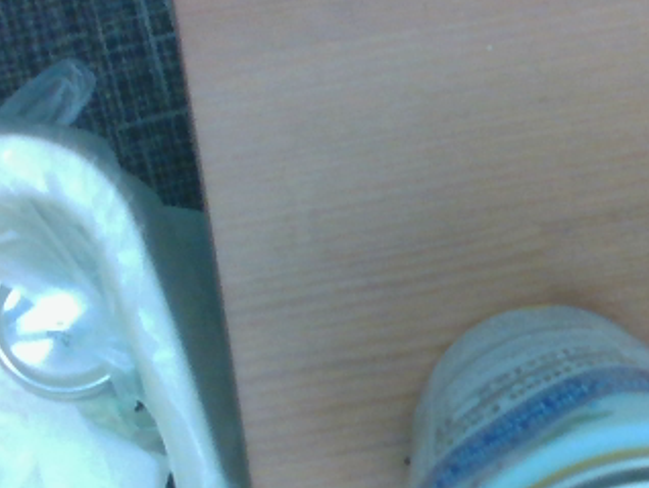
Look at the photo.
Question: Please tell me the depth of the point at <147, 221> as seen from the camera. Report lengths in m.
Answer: About 0.36 metres

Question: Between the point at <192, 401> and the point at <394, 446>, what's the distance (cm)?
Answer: About 10 centimetres

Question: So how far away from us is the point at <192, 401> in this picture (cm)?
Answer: About 35 centimetres

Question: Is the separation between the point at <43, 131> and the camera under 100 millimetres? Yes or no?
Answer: No

